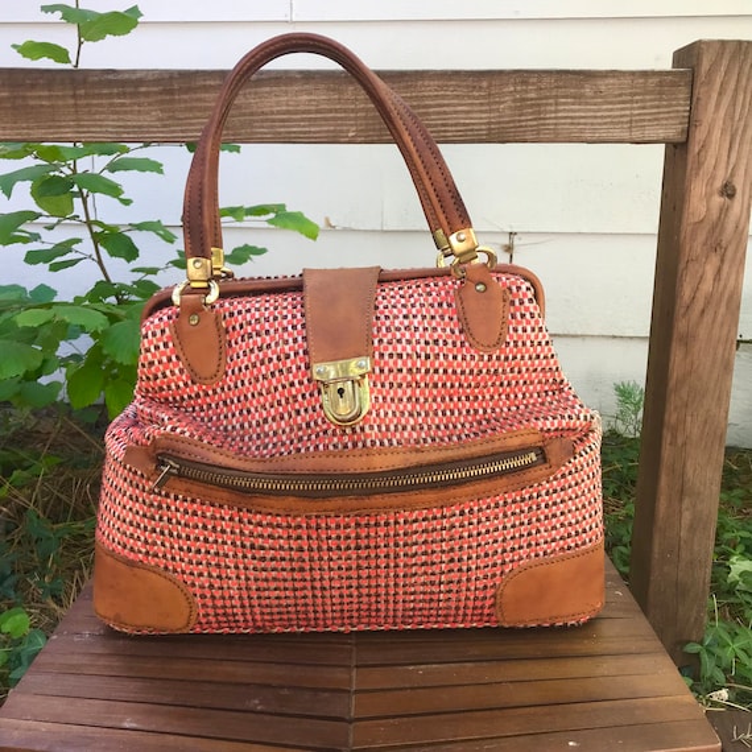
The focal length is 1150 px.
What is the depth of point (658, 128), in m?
0.93
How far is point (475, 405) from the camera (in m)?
0.83
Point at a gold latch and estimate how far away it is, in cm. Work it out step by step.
Position in the image: (344, 389)
Edges: (342, 360), (347, 425)
Apparent span = √((347 − 342)² + (425 − 360)²) = 65 px
Real span ≈ 4.6 cm
Depth = focal length × real span ÷ apparent span = 1150 × 4.6 ÷ 65 = 81.4 cm
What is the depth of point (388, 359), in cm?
82.4
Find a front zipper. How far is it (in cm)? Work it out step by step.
Position in the image: (346, 479)
Edges: (153, 484), (544, 463)
Apparent span = √((544 − 153)² + (484 − 463)²) = 392 px
Real span ≈ 27.5 cm
Depth = focal length × real span ÷ apparent span = 1150 × 27.5 ÷ 392 = 80.7 cm
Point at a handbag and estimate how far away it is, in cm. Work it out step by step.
Position in the image: (347, 434)
Edges: (131, 403), (595, 471)
Apparent span = √((595 − 131)² + (471 − 403)²) = 469 px
Real span ≈ 34.0 cm
Depth = focal length × real span ÷ apparent span = 1150 × 34.0 ÷ 469 = 83.4 cm
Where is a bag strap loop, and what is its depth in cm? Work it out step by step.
Position in the image: (395, 120)
Edges: (191, 162), (442, 157)
Apparent span = √((442 − 191)² + (162 − 157)²) = 251 px
Real span ≈ 18.6 cm
Depth = focal length × real span ÷ apparent span = 1150 × 18.6 ÷ 251 = 85.2 cm
